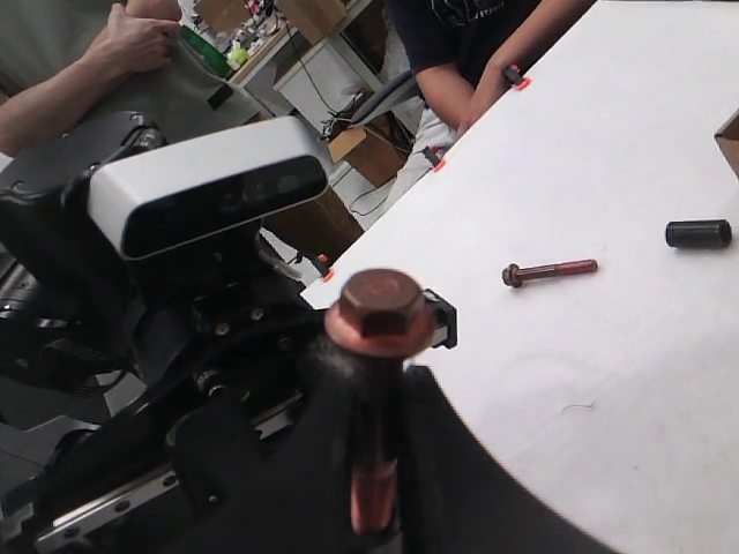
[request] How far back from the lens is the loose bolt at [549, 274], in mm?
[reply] approximately 412 mm
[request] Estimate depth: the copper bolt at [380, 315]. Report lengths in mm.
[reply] approximately 90 mm
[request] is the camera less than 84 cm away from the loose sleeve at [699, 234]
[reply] yes
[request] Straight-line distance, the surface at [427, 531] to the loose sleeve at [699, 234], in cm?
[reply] approximately 33.3 cm
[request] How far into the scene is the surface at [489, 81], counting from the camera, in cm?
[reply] approximately 79.5 cm
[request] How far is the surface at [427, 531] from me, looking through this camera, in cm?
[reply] approximately 7.1 cm
